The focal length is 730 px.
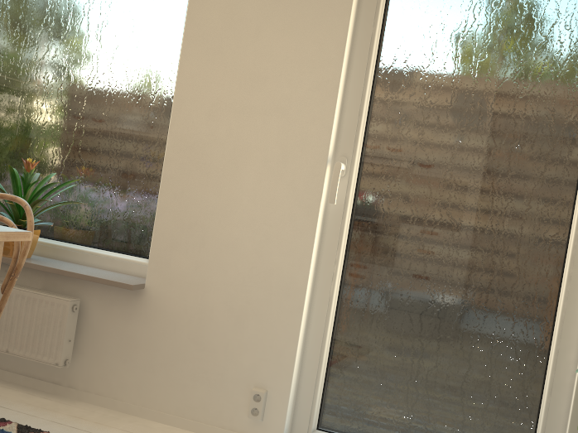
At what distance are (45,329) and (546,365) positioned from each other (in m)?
1.94

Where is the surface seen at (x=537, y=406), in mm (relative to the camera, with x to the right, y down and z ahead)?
(880, 676, 2574)

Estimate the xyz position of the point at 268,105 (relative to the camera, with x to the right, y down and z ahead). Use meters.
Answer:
(-0.08, -0.42, 2.81)

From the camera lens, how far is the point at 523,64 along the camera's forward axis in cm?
261

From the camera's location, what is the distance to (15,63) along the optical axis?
11.2 feet

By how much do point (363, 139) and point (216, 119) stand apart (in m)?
0.58

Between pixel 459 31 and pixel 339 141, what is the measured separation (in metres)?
0.60

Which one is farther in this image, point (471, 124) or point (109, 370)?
point (109, 370)

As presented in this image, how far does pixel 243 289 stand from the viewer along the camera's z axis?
2.82m

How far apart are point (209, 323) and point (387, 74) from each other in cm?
117

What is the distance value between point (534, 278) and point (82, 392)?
6.07ft

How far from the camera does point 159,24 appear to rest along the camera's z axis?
3.17m

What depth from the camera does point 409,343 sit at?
2.73 metres

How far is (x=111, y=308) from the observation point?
301 centimetres

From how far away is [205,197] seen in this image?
2885 mm

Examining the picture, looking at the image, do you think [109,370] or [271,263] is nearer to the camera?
[271,263]

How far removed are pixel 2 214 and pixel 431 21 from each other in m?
1.90

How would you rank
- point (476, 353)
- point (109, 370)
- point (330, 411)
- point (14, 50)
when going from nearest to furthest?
1. point (476, 353)
2. point (330, 411)
3. point (109, 370)
4. point (14, 50)

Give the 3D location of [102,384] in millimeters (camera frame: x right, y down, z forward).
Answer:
(-760, 685, 3020)

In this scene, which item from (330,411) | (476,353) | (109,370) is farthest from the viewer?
(109,370)

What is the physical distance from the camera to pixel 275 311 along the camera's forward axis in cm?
278

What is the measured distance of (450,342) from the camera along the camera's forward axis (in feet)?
8.78

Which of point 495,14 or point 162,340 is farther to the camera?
point 162,340
